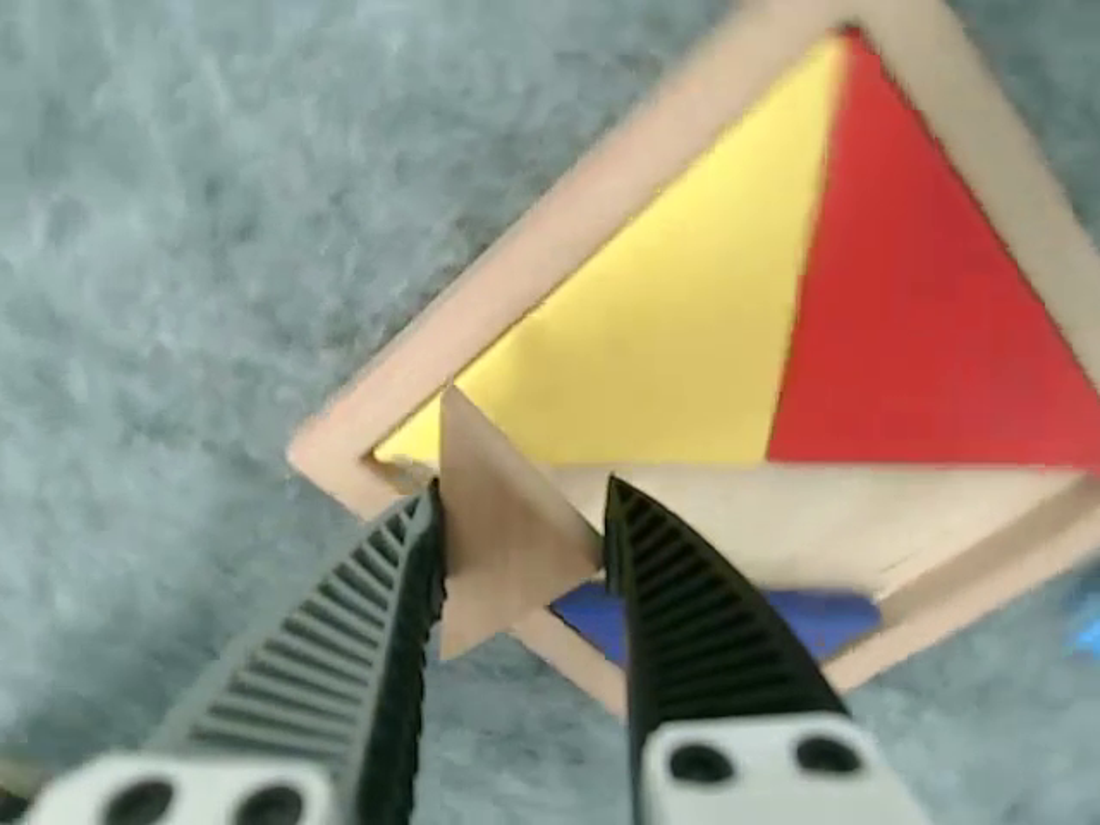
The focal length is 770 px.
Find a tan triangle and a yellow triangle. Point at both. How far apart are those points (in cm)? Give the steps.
Tan triangle: pixel (521, 549), depth ≈ 12.2 cm
Yellow triangle: pixel (650, 360), depth ≈ 13.3 cm
Gap across the image ≈ 3.8 cm
Depth gap = 13.3 - 12.2 = 1.1 cm
Straight-line distance = √(gap across the image² + depth gap²) = √(3.8² + 1.1²) = 4.0 cm
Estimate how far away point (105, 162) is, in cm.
12.9
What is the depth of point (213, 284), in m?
0.137
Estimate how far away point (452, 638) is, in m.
0.130
